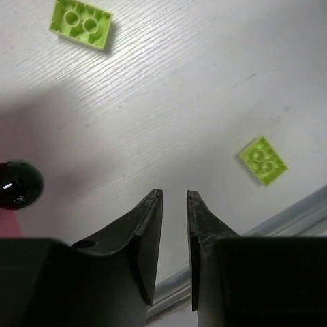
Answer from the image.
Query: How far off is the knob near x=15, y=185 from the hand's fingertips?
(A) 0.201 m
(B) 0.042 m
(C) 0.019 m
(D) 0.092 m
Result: D
